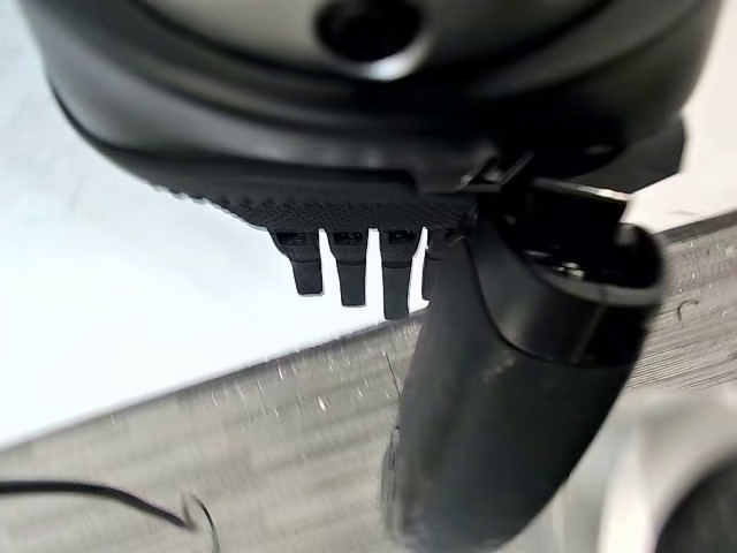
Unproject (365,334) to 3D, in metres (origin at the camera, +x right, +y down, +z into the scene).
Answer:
(-0.033, 0.078, 0.610)

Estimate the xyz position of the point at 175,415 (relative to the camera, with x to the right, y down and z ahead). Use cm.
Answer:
(-37.4, 22.5, 62.9)

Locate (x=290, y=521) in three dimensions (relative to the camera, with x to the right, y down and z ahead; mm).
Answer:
(-152, 376, 570)

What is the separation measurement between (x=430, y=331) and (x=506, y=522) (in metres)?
0.040

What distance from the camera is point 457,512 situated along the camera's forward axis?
0.068 m

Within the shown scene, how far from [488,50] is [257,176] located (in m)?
0.034

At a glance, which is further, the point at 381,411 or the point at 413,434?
the point at 381,411

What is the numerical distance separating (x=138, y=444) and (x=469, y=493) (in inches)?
30.00

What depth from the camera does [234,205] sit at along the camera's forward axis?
0.061 m

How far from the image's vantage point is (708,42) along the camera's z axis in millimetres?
77

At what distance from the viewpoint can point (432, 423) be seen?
0.064m

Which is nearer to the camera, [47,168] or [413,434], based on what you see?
[413,434]

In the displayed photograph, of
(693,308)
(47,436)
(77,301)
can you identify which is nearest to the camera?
(77,301)

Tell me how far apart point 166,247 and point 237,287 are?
0.098 meters

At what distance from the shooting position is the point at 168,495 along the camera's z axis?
0.607m

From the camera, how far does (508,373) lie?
5.2 centimetres

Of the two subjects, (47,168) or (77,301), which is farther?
(77,301)

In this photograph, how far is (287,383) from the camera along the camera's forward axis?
0.612 metres

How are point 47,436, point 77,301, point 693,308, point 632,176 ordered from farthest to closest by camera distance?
point 47,436, point 693,308, point 77,301, point 632,176

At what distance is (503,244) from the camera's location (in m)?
0.047

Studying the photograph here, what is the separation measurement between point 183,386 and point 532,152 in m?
0.732

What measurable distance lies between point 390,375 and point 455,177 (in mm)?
569

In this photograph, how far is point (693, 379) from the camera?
53.0cm
